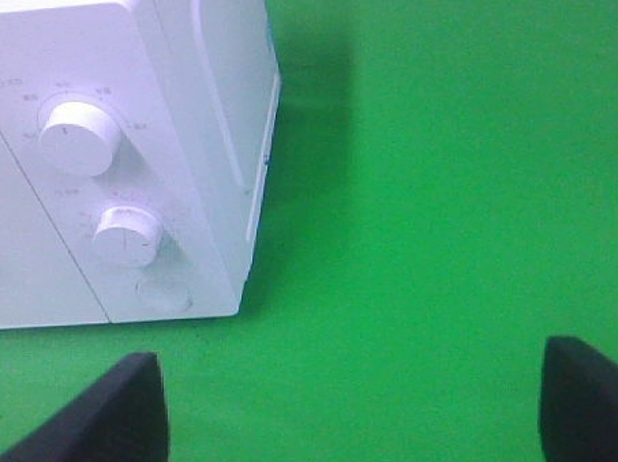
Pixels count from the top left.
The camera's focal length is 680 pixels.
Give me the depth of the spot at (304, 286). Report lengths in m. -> 0.499 m
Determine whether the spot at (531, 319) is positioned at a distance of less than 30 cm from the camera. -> No
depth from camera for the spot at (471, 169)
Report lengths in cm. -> 56.4 cm
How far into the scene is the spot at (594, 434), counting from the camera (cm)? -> 9.7 cm
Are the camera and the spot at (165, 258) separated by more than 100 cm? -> No
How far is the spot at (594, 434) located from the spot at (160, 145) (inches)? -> 12.0 in
